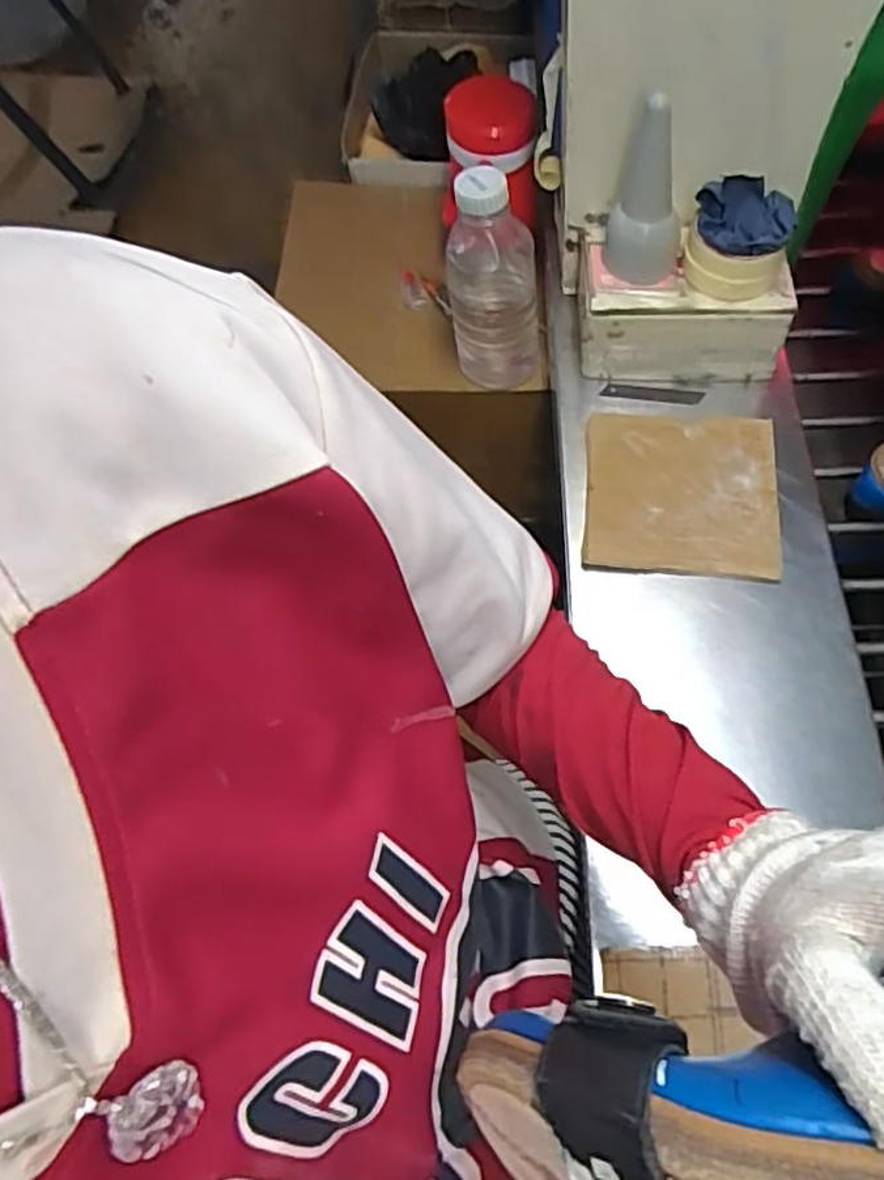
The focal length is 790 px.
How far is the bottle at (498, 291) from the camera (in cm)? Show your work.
Edge pixels: (483, 165), (498, 390)
Actual size ≈ 23.0 cm
Apparent size = √((498 - 483)² + (390 - 165)²) = 225 px
Depth = focal length × actual size / apparent size = 790 × 23.0 / 225 = 80.8 cm
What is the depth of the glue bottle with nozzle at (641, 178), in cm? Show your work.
Edge pixels: (655, 91), (637, 287)
Actual size ≈ 17.0 cm
Apparent size = √((655 - 637)² + (287 - 91)²) = 197 px
Depth = focal length × actual size / apparent size = 790 × 17.0 / 197 = 68.2 cm
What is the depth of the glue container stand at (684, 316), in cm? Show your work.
Edge pixels: (577, 303), (797, 304)
Actual size ≈ 21.8 cm
Apparent size = √((797 - 577)² + (304 - 303)²) = 220 px
Depth = focal length × actual size / apparent size = 790 × 21.8 / 220 = 78.3 cm
